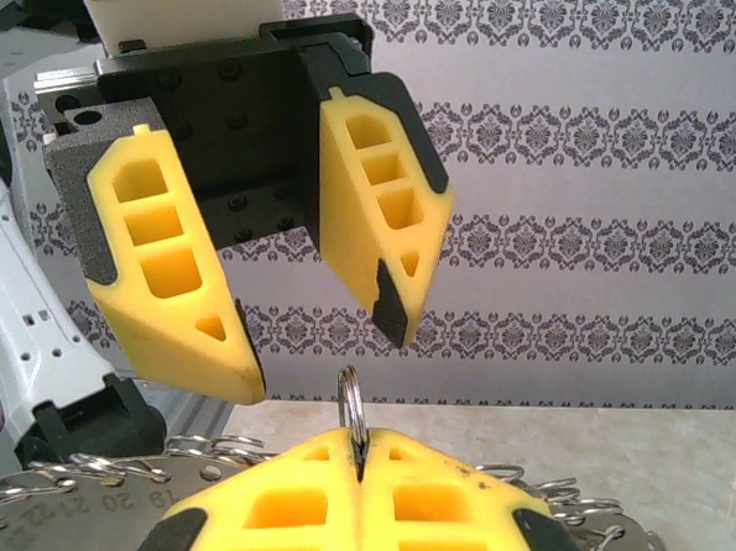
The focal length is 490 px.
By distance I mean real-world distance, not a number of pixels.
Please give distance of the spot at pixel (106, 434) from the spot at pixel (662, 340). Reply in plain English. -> Measured point to point, the spot at pixel (106, 434) and the spot at pixel (662, 340) are 684 mm apart.
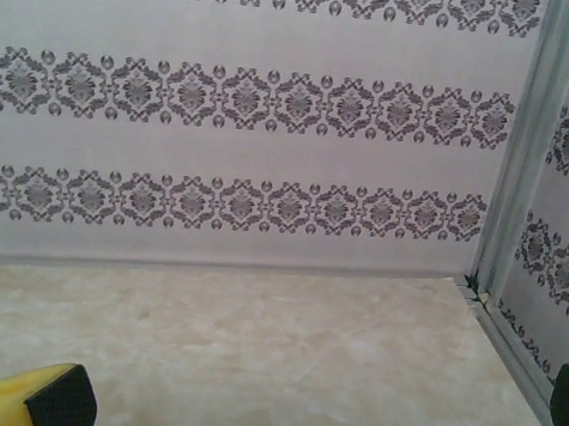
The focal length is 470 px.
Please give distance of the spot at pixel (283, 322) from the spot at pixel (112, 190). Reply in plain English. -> Measured point to point, the spot at pixel (283, 322) and the spot at pixel (112, 190) are 262 mm apart.
